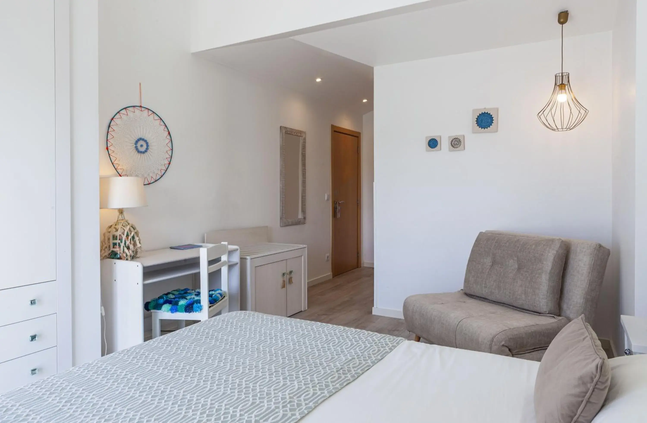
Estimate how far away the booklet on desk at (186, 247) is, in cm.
341.7
